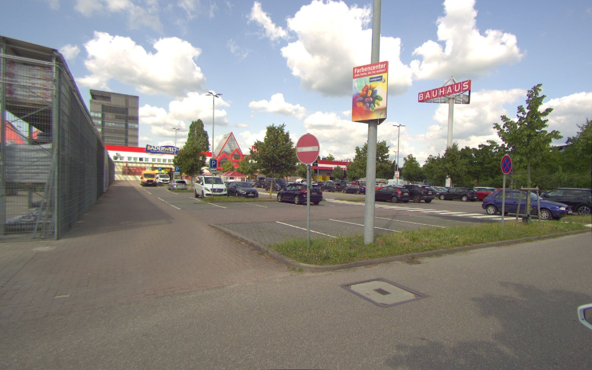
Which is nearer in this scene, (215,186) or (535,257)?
(535,257)

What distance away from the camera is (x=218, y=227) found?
924 cm

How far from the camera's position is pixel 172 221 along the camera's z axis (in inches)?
415

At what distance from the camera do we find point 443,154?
37.5 meters

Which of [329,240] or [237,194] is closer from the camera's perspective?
[329,240]

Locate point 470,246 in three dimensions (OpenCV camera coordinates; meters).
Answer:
(4.20, 1.38, 7.42)

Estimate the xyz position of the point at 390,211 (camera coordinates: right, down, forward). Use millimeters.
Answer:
(4703, 1217, 15500)

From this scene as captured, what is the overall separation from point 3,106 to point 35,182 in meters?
2.10

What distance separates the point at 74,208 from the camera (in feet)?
35.1

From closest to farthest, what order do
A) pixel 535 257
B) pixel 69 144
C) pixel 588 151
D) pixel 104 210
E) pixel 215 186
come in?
1. pixel 535 257
2. pixel 69 144
3. pixel 104 210
4. pixel 588 151
5. pixel 215 186

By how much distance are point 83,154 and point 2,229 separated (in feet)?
21.0

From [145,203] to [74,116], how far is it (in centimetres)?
795

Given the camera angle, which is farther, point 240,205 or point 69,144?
point 240,205

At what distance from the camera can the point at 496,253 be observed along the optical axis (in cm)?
673

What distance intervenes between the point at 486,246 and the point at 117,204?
16.9 m

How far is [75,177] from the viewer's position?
1082 cm

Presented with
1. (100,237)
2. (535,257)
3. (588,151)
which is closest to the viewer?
(535,257)

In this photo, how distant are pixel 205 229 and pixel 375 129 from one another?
550 cm

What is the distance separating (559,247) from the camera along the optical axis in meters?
7.52

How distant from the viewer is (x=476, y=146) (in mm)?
40248

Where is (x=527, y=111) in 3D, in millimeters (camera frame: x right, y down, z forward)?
(7904, -2502, 10478)

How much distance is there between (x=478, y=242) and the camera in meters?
7.61

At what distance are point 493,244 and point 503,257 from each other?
139 centimetres
